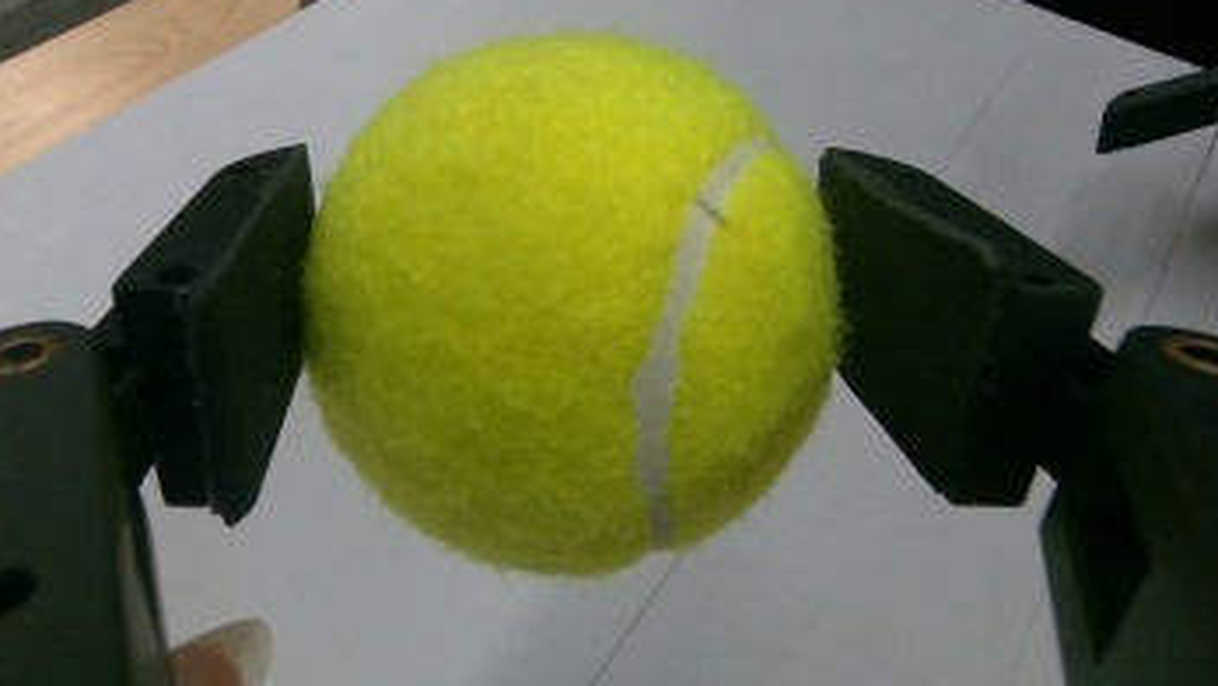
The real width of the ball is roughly 6.6 centimetres.
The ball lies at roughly 8.1 centimetres from the camera.
